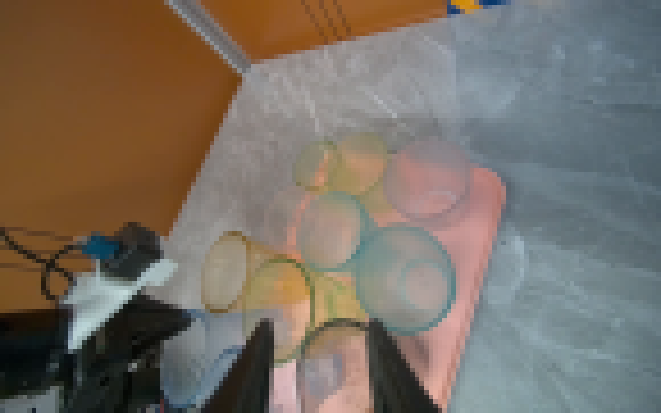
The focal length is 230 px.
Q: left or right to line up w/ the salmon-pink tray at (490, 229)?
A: Right.
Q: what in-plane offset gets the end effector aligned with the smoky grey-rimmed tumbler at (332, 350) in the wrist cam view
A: 0.3in to the right; 3.9in down.
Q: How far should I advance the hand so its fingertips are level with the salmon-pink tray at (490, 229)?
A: 6.1in.
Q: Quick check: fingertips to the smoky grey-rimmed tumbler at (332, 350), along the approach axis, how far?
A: 2.3in.
